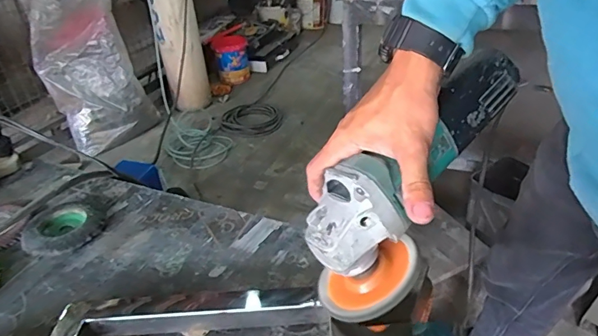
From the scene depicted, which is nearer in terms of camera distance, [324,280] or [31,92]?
[324,280]

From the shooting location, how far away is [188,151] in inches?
84.29

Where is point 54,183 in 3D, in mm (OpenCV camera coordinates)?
(-354, 22, 660)

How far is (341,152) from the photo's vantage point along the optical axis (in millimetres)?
385

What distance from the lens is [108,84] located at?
7.068ft

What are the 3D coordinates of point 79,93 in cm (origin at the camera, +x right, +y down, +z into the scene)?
(-102.1, -35.0, 211.9)

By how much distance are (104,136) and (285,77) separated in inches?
47.21

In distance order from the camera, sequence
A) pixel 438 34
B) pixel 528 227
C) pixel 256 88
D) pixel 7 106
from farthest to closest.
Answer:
pixel 256 88
pixel 7 106
pixel 528 227
pixel 438 34

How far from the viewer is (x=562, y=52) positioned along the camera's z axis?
286 millimetres

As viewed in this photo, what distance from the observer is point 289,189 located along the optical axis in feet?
5.942

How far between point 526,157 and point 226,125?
68.18 inches

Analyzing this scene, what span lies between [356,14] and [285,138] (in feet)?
3.147

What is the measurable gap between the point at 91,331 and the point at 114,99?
6.548 feet

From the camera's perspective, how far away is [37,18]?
191.2cm

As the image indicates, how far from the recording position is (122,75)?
2.193m

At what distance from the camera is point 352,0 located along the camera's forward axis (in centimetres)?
133.5

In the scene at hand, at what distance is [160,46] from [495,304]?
2.002 m

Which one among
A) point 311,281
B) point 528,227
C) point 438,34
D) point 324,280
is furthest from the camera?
point 528,227

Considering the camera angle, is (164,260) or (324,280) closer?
(324,280)

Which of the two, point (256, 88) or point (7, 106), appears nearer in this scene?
point (7, 106)

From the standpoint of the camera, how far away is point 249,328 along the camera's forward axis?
0.425 m

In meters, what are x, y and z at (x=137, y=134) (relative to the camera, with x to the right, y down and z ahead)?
(-0.834, -0.173, 2.342)

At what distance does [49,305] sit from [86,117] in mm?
1903
